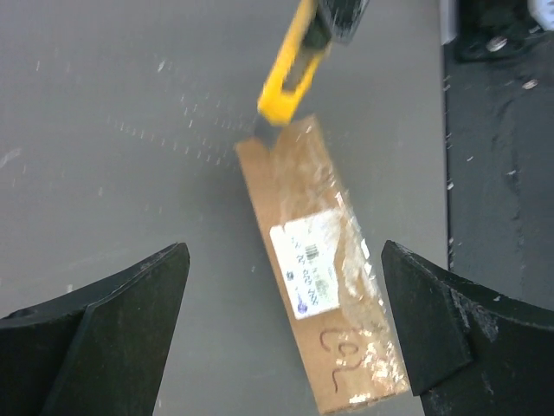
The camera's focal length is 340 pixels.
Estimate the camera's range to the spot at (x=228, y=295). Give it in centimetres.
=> 35.2
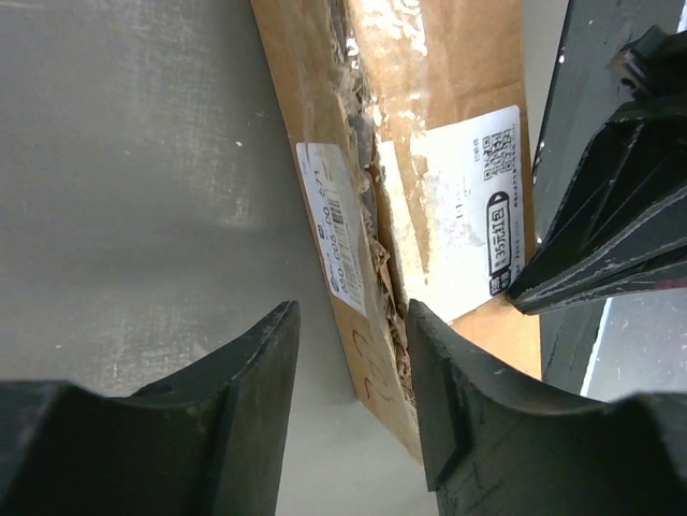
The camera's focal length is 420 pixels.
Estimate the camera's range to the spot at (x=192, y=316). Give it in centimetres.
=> 18.8
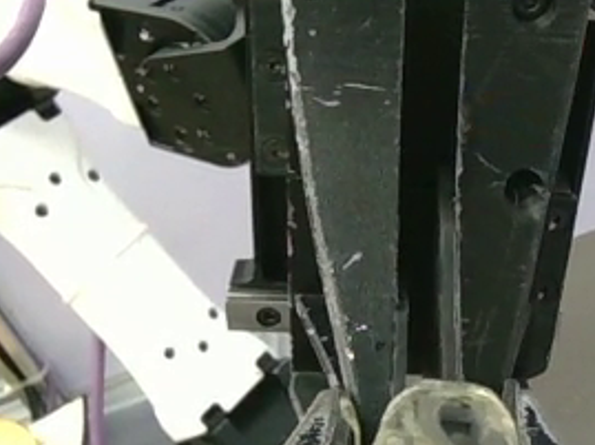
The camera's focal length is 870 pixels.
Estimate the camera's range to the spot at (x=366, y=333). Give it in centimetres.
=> 14.7
